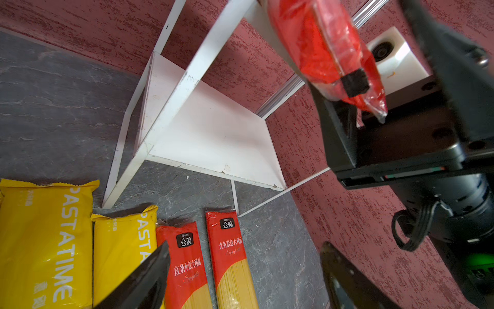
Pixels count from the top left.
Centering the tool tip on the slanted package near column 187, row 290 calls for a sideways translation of 0.09 m left.
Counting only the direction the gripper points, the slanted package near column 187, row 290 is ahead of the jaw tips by 0.09 m.
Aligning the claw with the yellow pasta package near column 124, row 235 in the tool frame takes 0.18 m left and 0.13 m down.
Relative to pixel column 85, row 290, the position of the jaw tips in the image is higher.
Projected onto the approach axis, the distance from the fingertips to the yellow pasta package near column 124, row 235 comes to 0.12 m.
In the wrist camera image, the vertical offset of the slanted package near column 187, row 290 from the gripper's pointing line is 0.21 m down.
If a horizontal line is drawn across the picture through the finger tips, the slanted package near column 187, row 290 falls below it.
